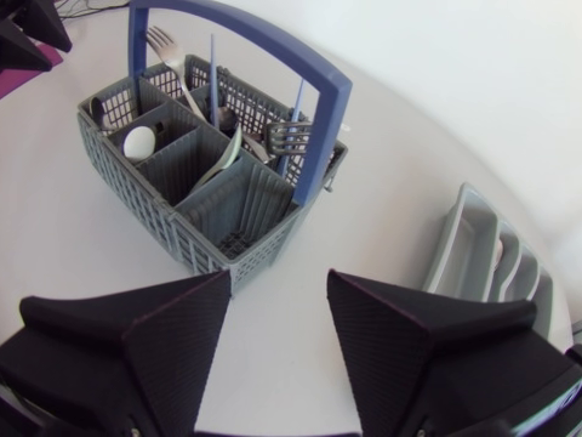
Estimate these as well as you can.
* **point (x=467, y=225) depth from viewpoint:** 39.6 centimetres.
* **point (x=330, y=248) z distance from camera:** 31.8 centimetres.
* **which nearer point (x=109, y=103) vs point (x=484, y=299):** Point (x=109, y=103).
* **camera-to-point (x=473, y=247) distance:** 37.1 centimetres.
